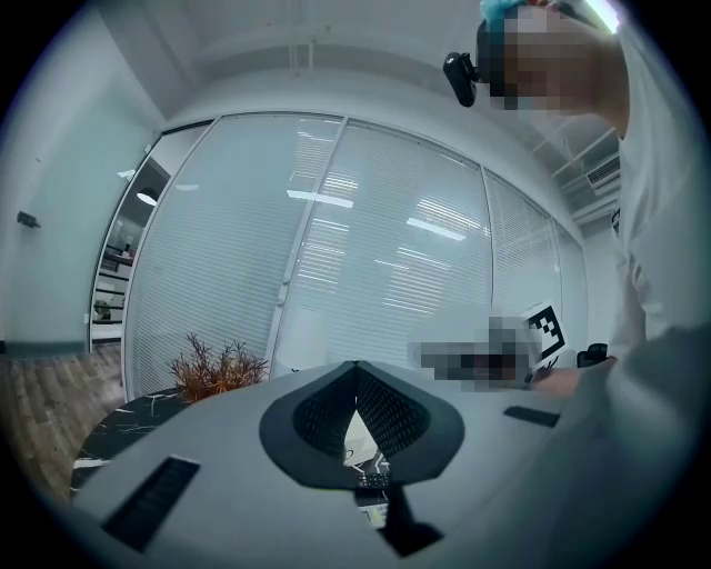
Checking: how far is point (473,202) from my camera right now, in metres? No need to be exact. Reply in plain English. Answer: The camera sees point (473,202) at a depth of 0.90 metres.
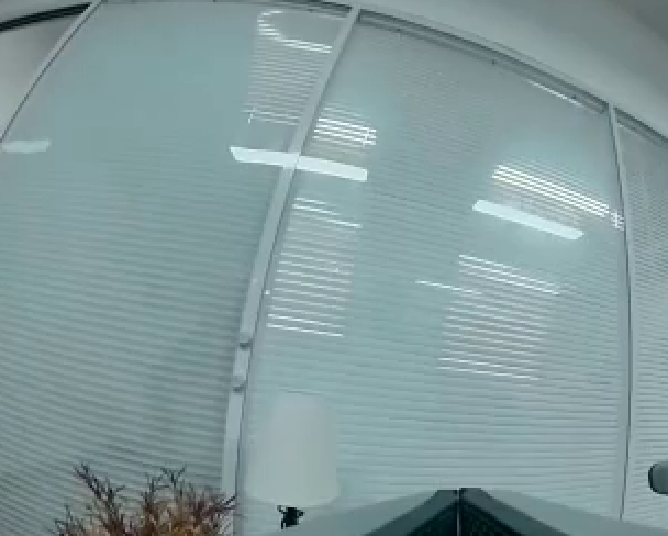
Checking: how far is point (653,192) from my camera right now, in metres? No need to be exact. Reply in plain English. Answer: The camera sees point (653,192) at a depth of 0.94 metres.
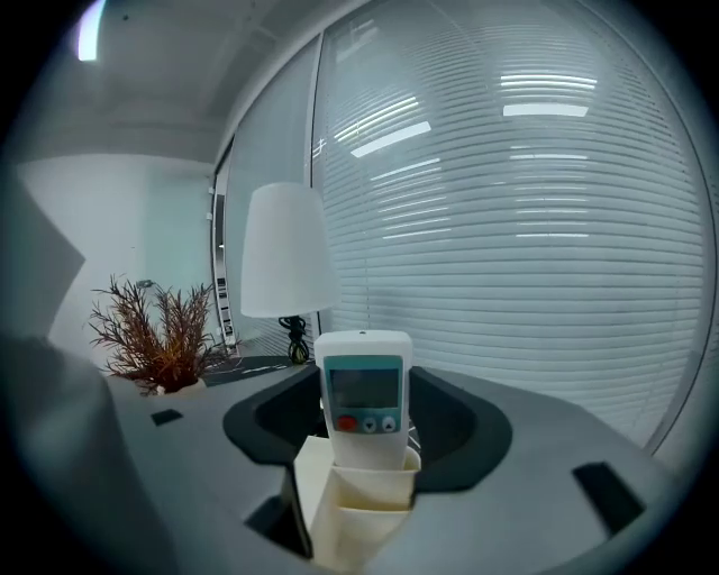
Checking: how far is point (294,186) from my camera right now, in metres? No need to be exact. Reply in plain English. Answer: The camera sees point (294,186) at a depth of 0.20 metres.
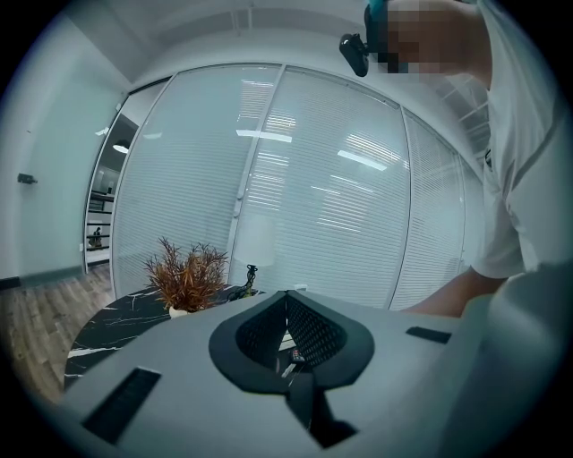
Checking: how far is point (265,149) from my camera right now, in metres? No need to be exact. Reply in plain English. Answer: The camera sees point (265,149) at a depth of 0.69 metres.
